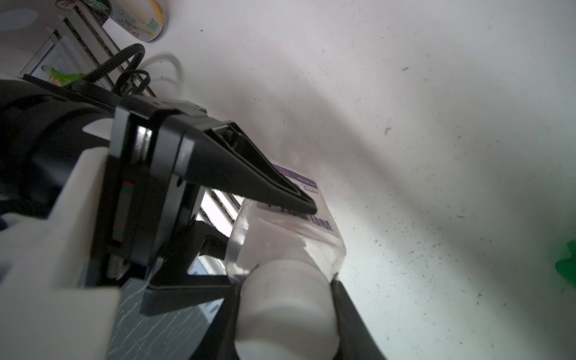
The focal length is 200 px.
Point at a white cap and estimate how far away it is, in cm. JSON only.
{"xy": [286, 323], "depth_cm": 6.9}
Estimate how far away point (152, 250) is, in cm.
10.2
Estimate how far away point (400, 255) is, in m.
0.256
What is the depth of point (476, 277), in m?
0.240
